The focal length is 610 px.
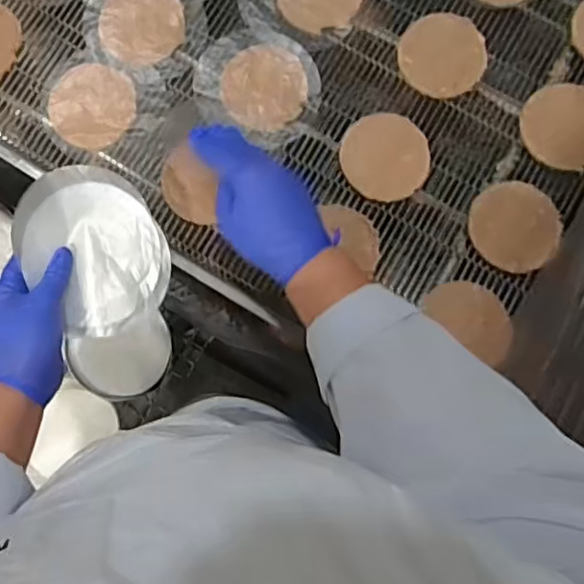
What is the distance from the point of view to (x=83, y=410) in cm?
81.6

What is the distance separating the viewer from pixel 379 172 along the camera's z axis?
0.621 metres

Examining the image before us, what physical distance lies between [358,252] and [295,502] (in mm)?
372

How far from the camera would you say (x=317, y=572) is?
0.747 ft

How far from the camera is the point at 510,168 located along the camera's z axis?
66.1cm

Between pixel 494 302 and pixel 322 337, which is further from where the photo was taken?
pixel 494 302

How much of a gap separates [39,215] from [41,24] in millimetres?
218

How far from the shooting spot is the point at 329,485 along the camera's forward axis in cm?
26.6

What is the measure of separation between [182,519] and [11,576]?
2.64 inches

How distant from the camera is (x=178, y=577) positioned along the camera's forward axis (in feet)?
0.708

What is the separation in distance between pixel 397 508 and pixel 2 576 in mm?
151

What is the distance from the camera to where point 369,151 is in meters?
0.621

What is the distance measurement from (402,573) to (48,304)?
1.134ft

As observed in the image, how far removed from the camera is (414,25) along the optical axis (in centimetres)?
63.3

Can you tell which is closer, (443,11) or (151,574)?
(151,574)

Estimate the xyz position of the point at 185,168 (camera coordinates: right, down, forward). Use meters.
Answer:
(-0.105, -0.121, 0.569)

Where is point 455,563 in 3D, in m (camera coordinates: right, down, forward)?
(0.050, 0.090, 0.241)

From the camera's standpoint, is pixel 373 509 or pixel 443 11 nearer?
pixel 373 509

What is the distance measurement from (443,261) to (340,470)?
392 millimetres

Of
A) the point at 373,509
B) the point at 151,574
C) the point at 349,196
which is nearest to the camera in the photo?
the point at 151,574

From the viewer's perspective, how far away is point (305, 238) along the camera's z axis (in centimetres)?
51.4

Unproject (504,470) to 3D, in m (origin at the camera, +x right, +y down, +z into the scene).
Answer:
(0.113, 0.098, 0.406)

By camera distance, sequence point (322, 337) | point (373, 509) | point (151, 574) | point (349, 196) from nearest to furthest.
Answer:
point (151, 574) < point (373, 509) < point (322, 337) < point (349, 196)
